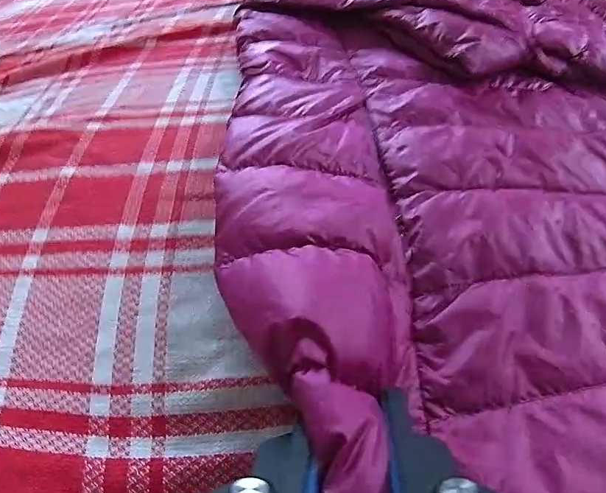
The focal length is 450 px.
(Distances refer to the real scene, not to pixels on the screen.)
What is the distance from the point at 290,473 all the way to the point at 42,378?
0.101 metres

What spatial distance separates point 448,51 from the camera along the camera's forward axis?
23.8 cm

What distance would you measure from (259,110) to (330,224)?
0.093 m

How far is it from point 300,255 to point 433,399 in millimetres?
59

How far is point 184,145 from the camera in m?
0.214

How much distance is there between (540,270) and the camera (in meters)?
0.152

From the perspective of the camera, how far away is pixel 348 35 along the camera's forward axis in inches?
11.16

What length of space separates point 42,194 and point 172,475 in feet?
0.465

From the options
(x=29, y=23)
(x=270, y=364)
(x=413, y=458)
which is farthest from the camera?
(x=29, y=23)

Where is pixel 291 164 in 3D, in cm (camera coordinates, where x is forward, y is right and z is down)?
(17.7, -0.5, -3.2)

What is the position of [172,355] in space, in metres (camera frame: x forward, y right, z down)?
(0.142, -0.043, 0.035)

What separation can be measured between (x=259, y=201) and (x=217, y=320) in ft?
0.139

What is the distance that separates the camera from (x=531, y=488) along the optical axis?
0.339 feet

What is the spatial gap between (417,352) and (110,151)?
0.172m

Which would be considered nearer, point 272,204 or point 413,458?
point 413,458

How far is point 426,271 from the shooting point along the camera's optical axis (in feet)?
0.502

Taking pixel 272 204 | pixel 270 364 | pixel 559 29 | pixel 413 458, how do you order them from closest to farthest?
pixel 413 458 < pixel 270 364 < pixel 272 204 < pixel 559 29

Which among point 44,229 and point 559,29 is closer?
point 44,229

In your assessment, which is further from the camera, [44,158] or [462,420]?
[44,158]

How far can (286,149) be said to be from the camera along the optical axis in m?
0.182

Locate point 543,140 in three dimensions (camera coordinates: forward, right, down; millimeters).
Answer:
(204, 121, -56)

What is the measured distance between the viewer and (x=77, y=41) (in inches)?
12.88

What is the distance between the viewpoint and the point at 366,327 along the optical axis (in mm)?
116
